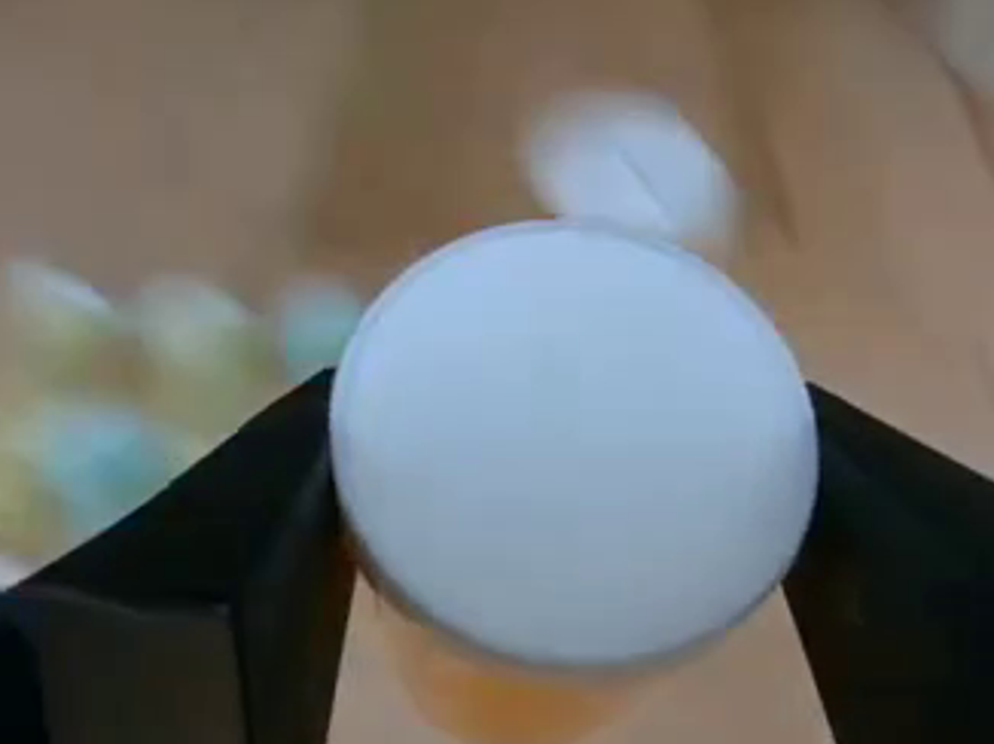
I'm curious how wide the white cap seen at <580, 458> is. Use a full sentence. A grasp on the white cap seen at <580, 458> requires a jaw opening of about 4.3 centimeters.
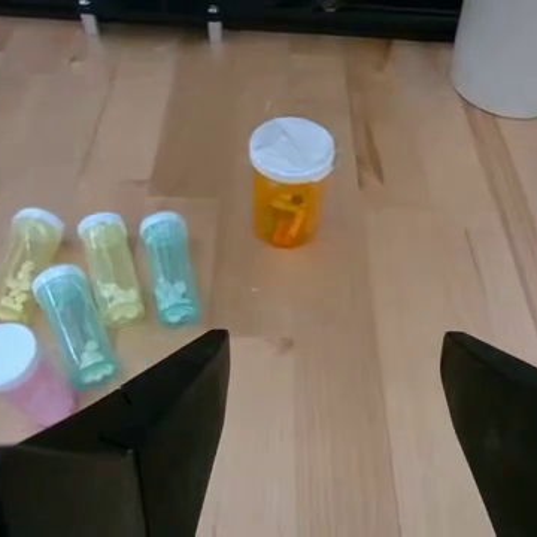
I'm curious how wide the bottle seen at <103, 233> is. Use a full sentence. A grasp on the bottle seen at <103, 233> requires a jaw opening of about 2.3 centimeters.
